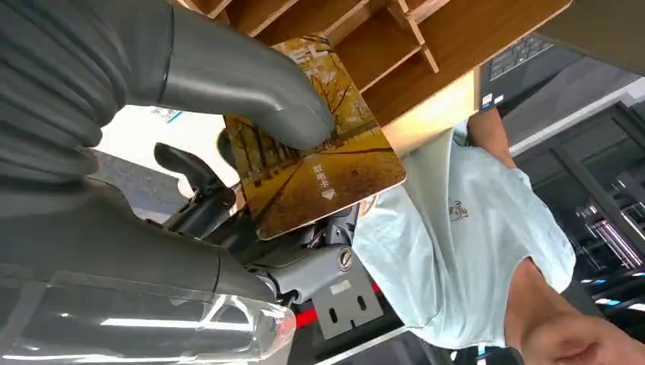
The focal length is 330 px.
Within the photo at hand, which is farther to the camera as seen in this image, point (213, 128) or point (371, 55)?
point (213, 128)

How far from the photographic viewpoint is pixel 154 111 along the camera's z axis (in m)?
0.31

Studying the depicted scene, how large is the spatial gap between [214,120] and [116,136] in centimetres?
9.7

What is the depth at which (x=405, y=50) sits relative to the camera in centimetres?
23.1

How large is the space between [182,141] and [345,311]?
851 mm

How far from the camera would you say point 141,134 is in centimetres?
33.5

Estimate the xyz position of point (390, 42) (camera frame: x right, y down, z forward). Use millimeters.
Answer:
(49, -104, 238)

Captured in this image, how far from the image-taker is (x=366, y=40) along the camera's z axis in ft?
0.82

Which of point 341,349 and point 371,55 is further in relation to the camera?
point 341,349

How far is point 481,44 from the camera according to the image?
0.23m

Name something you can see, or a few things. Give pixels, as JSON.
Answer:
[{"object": "card", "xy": [319, 171]}]

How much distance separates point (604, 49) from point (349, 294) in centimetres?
95.9

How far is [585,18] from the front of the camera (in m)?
0.26

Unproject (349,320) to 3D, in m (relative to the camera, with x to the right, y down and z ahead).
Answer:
(0.082, 0.423, 1.026)

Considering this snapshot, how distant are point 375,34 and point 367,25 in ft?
0.04

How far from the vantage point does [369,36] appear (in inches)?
9.82

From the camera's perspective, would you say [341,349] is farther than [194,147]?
Yes

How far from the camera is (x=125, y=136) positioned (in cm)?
33.1
